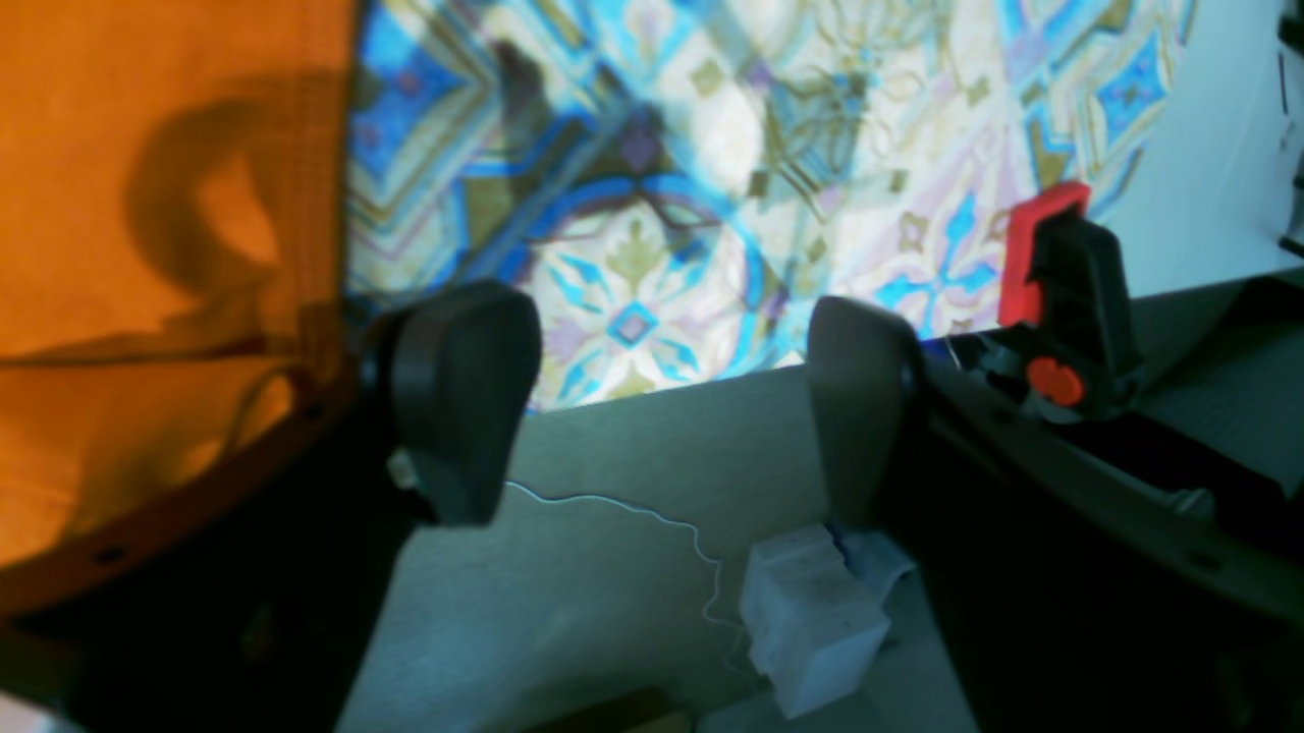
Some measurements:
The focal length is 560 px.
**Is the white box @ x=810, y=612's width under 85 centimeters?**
Yes

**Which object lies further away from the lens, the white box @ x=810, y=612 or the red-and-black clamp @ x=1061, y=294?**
white box

